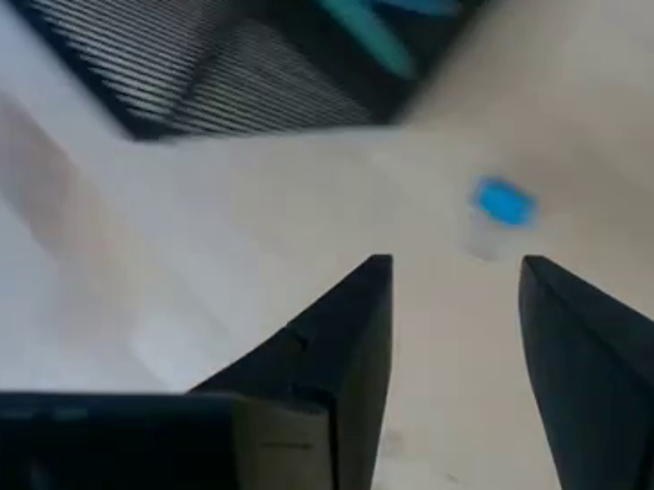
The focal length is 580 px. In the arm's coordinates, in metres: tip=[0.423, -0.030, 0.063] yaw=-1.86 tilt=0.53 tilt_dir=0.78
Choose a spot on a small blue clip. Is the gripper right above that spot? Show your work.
Small blue clip: at (503, 204)
Where the gripper would land: (543, 226)
Offset right in the image ≈ -0.010 m
Offset up in the image ≈ 0.006 m
Image right, in the arm's axes = (cos(yaw), sin(yaw)) = (cos(-1.86), sin(-1.86)) = (-0.285, -0.958)
Image up, in the arm's axes = (-sin(yaw), cos(yaw)) = (0.958, -0.285)
Move = offset right * image right + offset up * image up = -0.010 * (-0.285, -0.958) + 0.006 * (0.958, -0.285) = (0.009, 0.008) m
Target = tip + move = (0.423, -0.030) + (0.009, 0.008) = (0.432, -0.022) m
Length of the move = sqrt(0.009^2 + 0.008^2) = 0.012 m
Lined up (within 0.02 m)? 0.012 < 0.02, so yes
